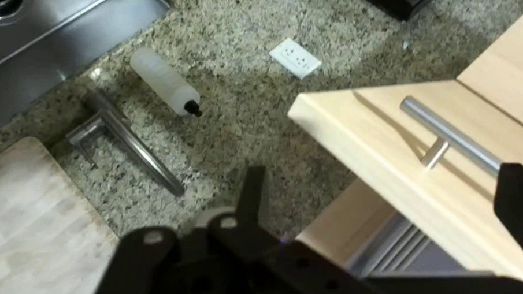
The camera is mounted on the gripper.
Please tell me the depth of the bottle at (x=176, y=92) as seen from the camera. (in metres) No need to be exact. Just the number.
0.86
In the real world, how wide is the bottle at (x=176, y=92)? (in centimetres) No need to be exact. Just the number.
6
